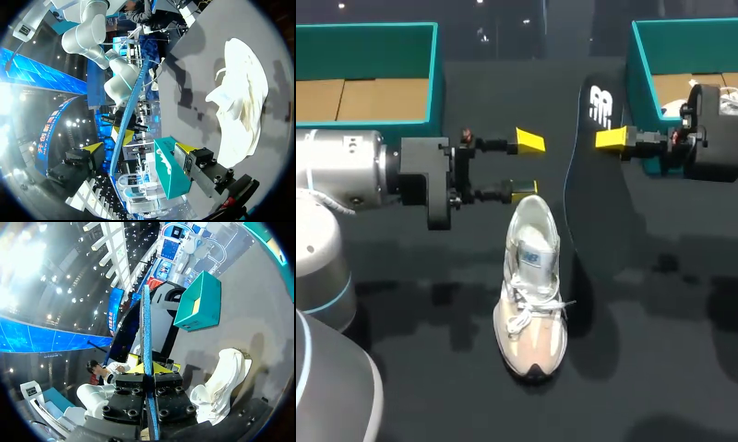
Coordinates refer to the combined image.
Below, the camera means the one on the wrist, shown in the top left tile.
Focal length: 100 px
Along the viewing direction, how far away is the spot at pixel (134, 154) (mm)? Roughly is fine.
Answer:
5818 mm
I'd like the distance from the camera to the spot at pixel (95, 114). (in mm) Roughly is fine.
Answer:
5410 mm
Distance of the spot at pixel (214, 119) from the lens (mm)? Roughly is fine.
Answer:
279 mm
